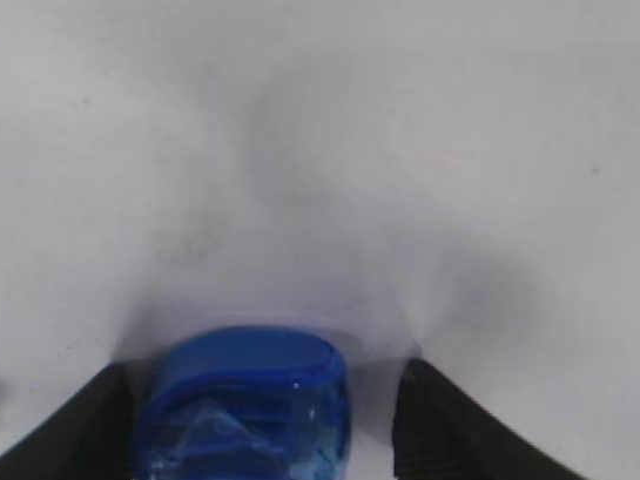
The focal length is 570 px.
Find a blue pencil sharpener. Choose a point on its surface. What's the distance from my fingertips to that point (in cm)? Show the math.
Where the fingertips would meet: pixel (261, 379), depth ≈ 12.1 cm
Blue pencil sharpener: pixel (242, 440), depth ≈ 10.1 cm
Ahead = object depth - fingertip depth = 10.1 - 12.1 = -2.0 cm
Right of the fingertips ≈ -0.3 cm
Down from the fingertips ≈ 0.6 cm
Distance = sqrt(ahead^2 + right^2 + down^2) = sqrt((-2.0)^2 + (-0.3)^2 + 0.6^2) = 2.1 cm
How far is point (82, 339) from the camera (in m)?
0.116
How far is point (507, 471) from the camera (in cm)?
7.8
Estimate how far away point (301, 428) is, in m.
0.102
